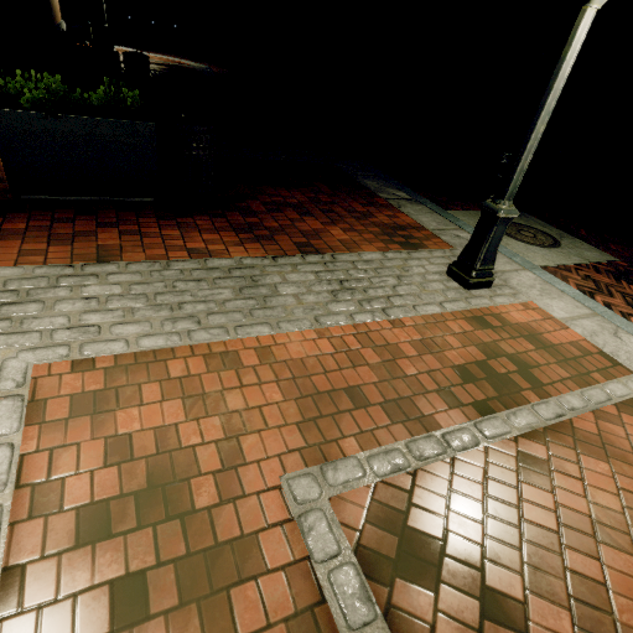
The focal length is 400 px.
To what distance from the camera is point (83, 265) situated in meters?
3.40

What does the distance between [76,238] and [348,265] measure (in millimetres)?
2674

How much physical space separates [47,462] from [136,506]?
1.71 ft

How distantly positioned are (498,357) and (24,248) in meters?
4.22

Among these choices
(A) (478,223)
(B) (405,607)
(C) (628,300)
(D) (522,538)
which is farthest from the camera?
(C) (628,300)

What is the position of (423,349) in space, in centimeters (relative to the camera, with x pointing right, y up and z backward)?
(87, -28, -323)

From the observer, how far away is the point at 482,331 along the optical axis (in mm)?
3624

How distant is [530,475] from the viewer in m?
2.35

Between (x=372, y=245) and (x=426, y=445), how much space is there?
2.96m

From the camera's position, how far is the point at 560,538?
2.04 meters

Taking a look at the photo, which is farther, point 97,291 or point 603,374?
point 603,374

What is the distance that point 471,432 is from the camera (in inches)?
99.3

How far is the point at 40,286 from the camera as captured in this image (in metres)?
3.06

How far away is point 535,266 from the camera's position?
16.7 ft

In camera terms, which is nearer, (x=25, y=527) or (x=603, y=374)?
(x=25, y=527)

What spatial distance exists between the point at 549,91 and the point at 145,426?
4.01 m

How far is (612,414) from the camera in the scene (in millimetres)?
2955

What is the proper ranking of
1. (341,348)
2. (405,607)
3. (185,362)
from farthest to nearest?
(341,348)
(185,362)
(405,607)

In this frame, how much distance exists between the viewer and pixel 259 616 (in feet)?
5.06

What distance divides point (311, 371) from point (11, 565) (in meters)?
1.82

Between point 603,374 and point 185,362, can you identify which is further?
point 603,374

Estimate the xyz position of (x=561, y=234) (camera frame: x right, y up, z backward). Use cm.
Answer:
(428, 142, -693)

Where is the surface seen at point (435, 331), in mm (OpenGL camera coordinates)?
(1053, -133, -3494)
